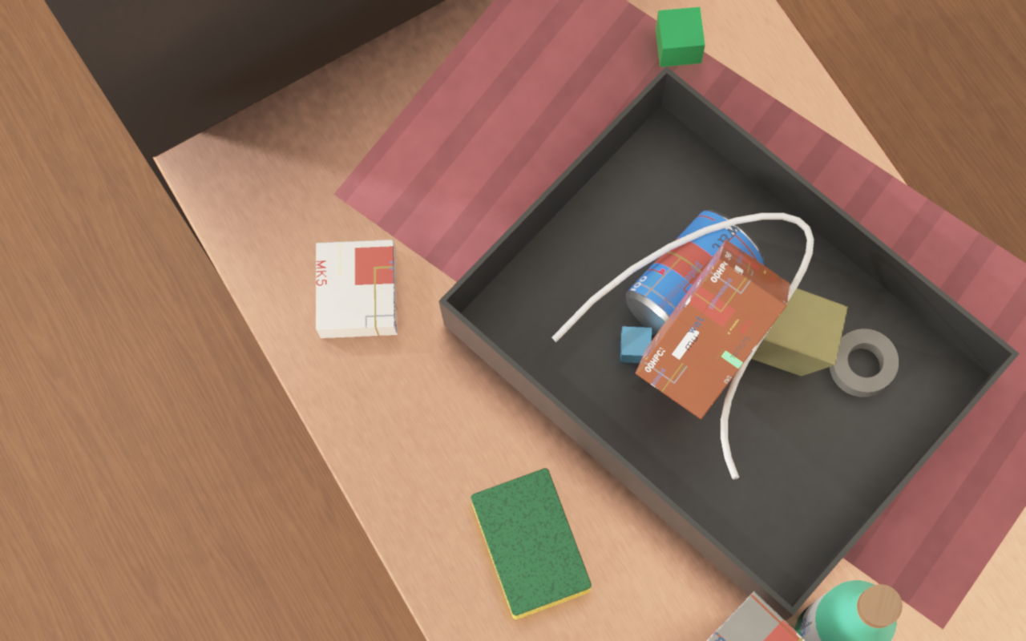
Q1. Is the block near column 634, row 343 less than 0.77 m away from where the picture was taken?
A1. nope

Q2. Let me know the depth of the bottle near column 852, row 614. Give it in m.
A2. approximately 1.22 m

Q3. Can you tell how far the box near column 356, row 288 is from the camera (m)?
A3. approximately 1.47 m

